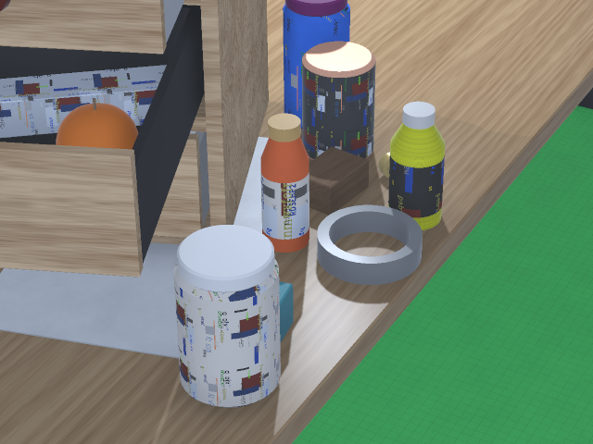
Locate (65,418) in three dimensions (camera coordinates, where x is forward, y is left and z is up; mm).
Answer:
(1266, 189, -161)

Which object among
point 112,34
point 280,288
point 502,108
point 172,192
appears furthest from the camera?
point 502,108

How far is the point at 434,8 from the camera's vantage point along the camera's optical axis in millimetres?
1902

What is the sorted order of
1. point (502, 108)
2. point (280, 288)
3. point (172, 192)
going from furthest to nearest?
1. point (502, 108)
2. point (172, 192)
3. point (280, 288)

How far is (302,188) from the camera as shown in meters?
1.429

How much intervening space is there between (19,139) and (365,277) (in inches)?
13.13

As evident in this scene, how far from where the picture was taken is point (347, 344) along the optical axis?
1.345 metres

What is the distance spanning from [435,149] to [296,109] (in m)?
0.236

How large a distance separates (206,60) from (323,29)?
0.825 ft

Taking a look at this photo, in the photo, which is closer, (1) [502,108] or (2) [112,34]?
(2) [112,34]

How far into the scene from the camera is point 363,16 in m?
1.886

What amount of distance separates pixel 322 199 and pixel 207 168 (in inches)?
4.72

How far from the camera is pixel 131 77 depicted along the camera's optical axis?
137.6 centimetres

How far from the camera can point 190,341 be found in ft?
4.079

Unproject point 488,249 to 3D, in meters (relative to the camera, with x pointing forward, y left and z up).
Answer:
(2.588, -0.321, -0.046)

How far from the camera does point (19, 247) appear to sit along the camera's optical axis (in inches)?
46.56

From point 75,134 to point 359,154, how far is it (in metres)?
0.407

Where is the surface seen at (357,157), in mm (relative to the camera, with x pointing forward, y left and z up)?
(1543, -60, 64)

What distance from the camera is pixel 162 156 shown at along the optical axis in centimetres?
125.4

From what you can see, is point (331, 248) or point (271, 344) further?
point (331, 248)

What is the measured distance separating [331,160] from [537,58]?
1.222ft

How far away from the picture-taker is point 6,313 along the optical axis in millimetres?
1384
